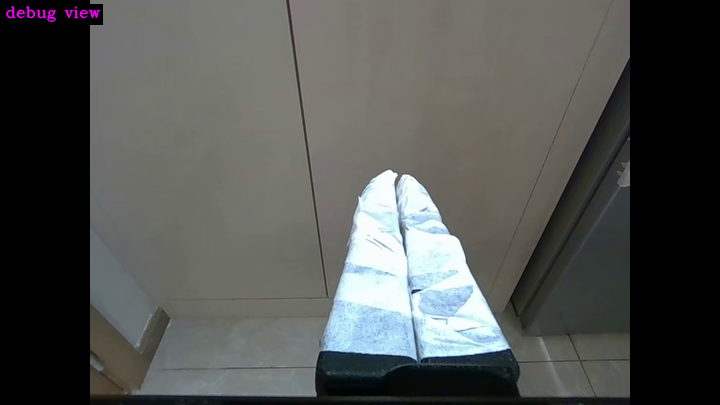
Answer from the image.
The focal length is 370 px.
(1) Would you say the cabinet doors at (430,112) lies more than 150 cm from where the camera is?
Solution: no
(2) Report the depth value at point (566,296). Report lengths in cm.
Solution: 100.8 cm
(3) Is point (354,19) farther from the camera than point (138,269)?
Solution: no
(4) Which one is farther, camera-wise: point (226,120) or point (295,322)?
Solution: point (295,322)
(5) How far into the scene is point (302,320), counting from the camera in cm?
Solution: 117.6 cm
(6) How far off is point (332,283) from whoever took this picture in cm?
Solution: 103.1 cm
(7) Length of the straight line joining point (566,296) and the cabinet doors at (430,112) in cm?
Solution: 69.7 cm
